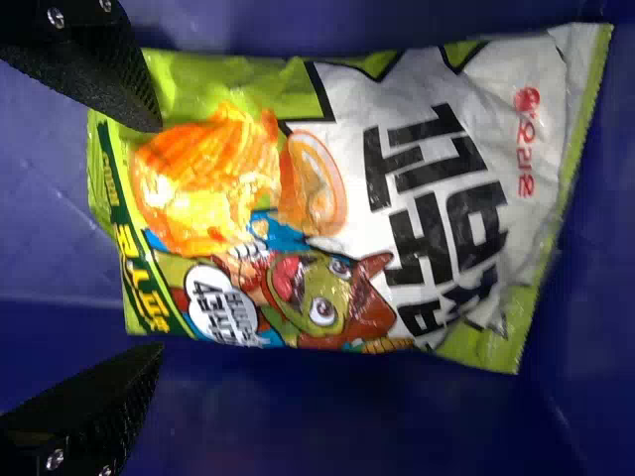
[request] Give me the width of the snack bag at <367, 203>, please.
[A] 14 cm
[B] 29 cm
[reply] A
[request] If you measured the snack bag at <367, 203> with a tape, what would you get along its longest side?
[A] 22 cm
[B] 41 cm
[reply] A
[request] How far does the camera sit from the snack bag at <367, 203>?
[A] 17 cm
[B] 8 cm
[C] 36 cm
[reply] A
